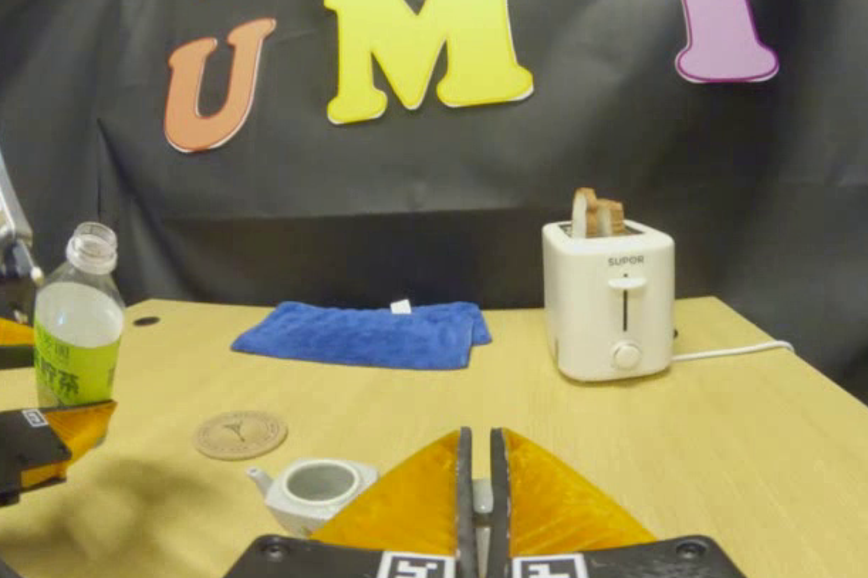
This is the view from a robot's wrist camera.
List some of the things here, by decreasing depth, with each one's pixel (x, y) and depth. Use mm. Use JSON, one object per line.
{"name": "orange letter U", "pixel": [186, 129], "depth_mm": 796}
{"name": "blue towel", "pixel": [443, 335], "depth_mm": 586}
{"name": "white toaster", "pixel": [608, 300], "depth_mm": 421}
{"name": "round wooden coaster", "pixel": [233, 435], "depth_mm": 328}

